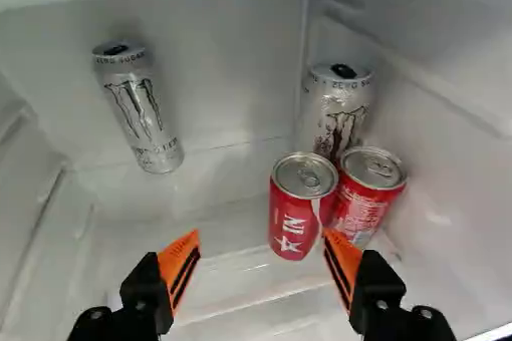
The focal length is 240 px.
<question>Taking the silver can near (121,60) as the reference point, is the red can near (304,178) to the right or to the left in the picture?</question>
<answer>right</answer>
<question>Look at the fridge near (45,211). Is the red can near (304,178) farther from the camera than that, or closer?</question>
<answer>closer</answer>
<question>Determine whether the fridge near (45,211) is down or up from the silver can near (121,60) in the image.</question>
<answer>down</answer>
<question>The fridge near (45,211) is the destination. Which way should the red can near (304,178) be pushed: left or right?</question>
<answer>left</answer>
